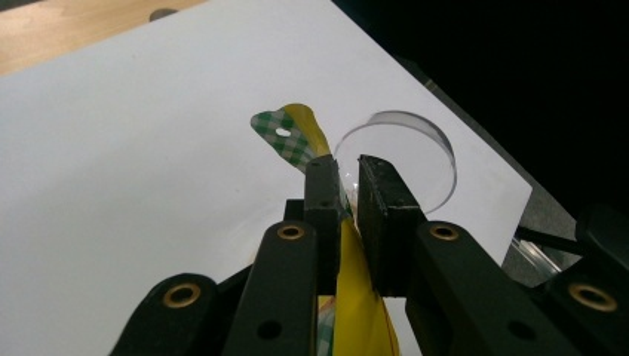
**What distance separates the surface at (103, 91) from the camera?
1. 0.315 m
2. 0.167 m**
1

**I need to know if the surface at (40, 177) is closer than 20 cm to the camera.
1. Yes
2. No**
2

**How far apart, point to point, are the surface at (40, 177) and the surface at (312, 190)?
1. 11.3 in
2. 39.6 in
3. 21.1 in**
1

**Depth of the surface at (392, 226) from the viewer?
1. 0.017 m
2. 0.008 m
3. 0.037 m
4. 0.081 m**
4

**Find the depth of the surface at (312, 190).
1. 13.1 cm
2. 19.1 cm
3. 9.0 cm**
3

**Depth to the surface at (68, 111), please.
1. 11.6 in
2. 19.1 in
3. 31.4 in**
1

